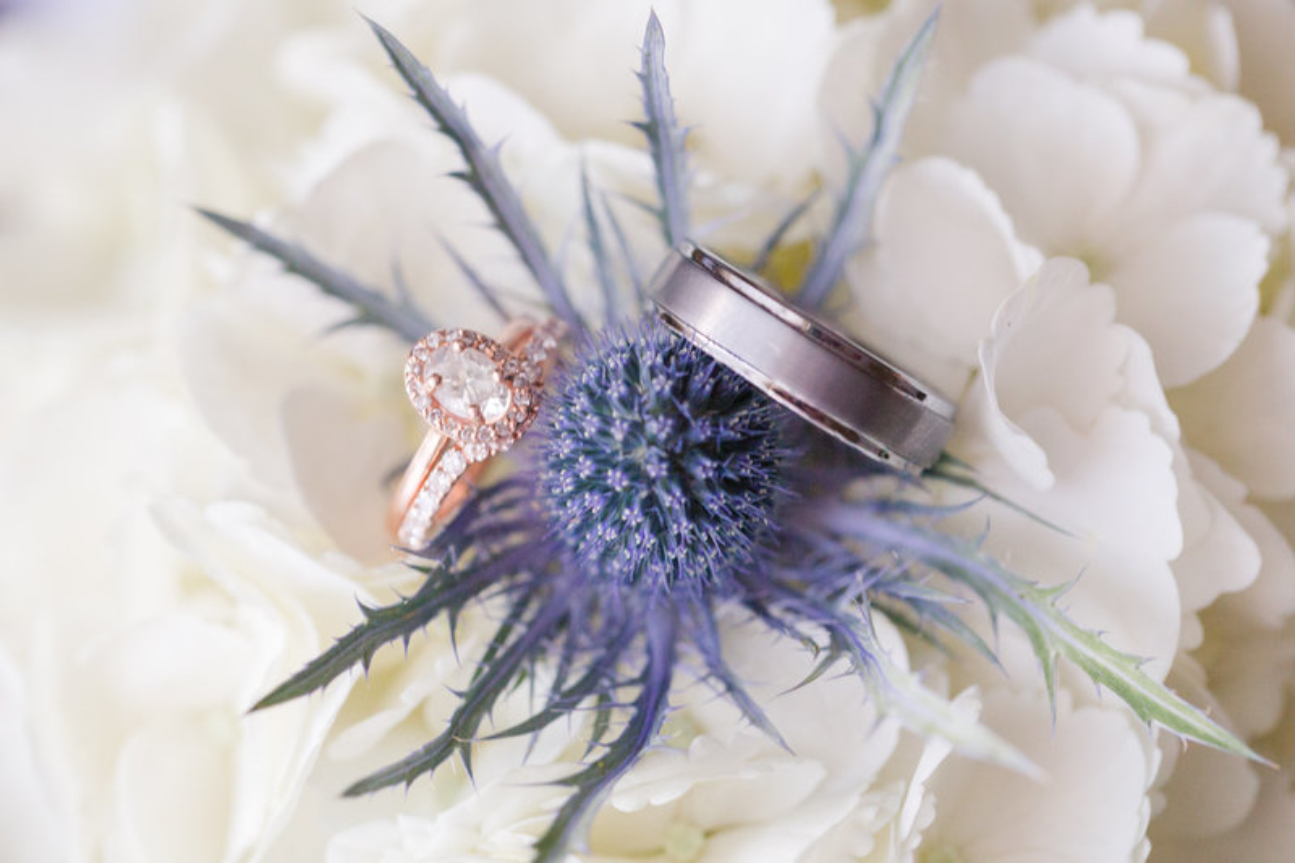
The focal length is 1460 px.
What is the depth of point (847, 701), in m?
0.10
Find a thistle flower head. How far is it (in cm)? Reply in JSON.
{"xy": [659, 462], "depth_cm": 10.1}
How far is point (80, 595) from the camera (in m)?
0.13
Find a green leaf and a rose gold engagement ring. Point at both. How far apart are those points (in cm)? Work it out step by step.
Green leaf: pixel (1052, 630), depth ≈ 9.3 cm
Rose gold engagement ring: pixel (465, 416), depth ≈ 10.6 cm
Offset across the image ≈ 4.2 cm
Depth offset = 10.6 - 9.3 = 1.3 cm
Straight-line distance = √(offset across the image² + depth offset²) = √(4.2² + 1.3²) = 4.4 cm
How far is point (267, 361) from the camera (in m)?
0.12
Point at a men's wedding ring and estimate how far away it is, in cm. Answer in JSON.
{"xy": [803, 361], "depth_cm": 9.4}
